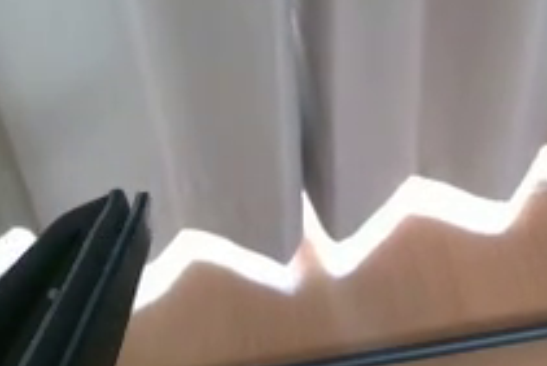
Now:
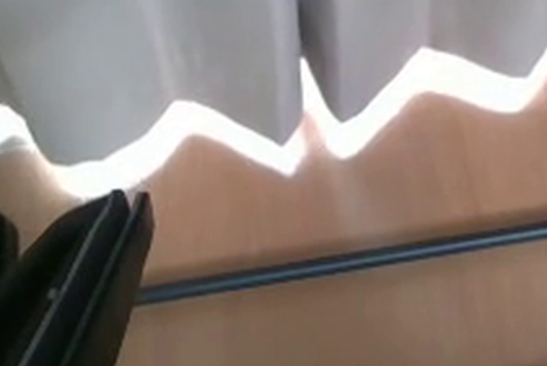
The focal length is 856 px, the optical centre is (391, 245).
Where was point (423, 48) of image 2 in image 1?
[412, 175]
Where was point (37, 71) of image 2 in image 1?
[55, 186]
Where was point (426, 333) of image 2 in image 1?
out of view
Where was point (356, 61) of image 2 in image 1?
[351, 185]
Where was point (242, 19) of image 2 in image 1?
[247, 141]
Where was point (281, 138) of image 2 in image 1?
[282, 258]
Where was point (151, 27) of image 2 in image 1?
[164, 149]
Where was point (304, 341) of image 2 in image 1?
out of view
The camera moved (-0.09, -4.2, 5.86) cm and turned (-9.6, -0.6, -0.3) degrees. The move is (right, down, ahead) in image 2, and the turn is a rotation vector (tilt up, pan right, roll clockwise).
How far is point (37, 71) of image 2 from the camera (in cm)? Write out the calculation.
In image 1: (55, 186)
Lens distortion: small
With the camera's turn undone = (55, 186) rotated by (9.6, 0.6, 0.3) degrees = (57, 38)
Shift in y = 38 - 71 = -33 px
Pixels from centre = 38 - 245 = -207 px
Depth = (focal length · move down - pixels from centre · move ahead) / shift = (856 · (-4.2) - (-207) · 5.86) / (-33) = (-3595.2 - (-1213.02)) / (-33) = -2382.18 / (-33) = 72.2 cm
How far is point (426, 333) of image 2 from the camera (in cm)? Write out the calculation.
In image 1: out of view, so can't triangulate
Depth by eye ≈ 83.3 cm
